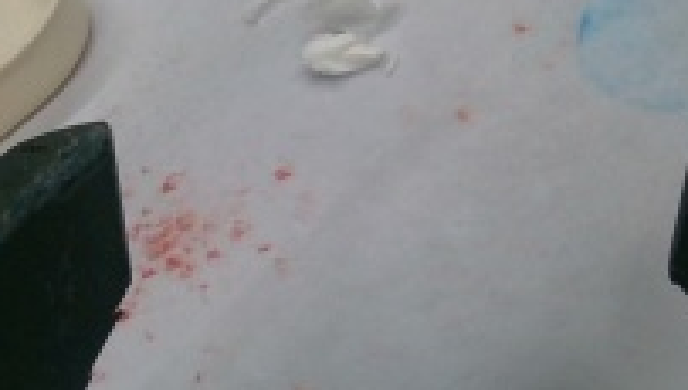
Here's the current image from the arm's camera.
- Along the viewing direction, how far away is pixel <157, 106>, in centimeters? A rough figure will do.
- about 21cm
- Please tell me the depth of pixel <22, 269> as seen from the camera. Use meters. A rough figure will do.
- about 0.08m
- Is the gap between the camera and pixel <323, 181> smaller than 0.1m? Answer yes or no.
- no
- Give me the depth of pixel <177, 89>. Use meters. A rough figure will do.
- about 0.21m
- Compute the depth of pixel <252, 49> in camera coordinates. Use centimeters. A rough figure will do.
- about 21cm
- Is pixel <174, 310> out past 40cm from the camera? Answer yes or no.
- no
